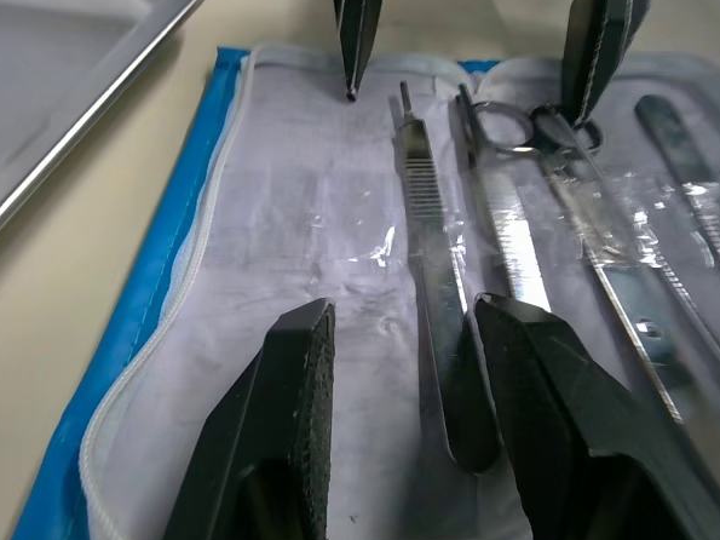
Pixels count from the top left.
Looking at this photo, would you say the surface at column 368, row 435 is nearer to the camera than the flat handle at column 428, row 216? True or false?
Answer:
True
